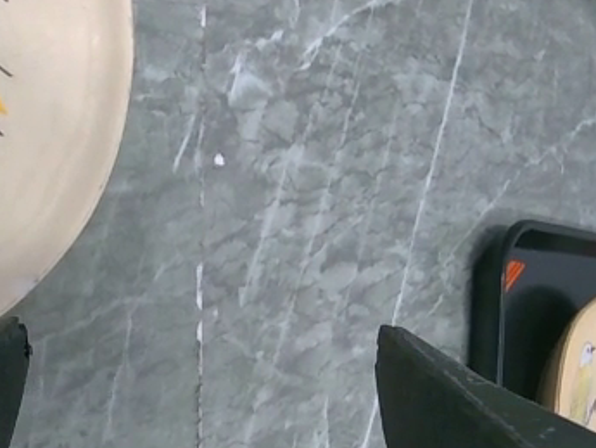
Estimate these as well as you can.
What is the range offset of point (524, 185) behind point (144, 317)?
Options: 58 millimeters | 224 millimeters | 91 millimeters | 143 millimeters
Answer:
224 millimeters
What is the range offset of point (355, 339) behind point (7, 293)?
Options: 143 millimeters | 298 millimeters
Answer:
143 millimeters
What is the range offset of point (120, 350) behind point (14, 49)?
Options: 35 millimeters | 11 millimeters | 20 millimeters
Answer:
35 millimeters
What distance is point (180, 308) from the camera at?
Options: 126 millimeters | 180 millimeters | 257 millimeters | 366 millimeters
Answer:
257 millimeters
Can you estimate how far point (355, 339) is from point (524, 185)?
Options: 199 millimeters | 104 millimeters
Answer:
199 millimeters
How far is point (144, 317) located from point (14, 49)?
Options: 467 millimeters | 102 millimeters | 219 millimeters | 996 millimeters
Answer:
102 millimeters
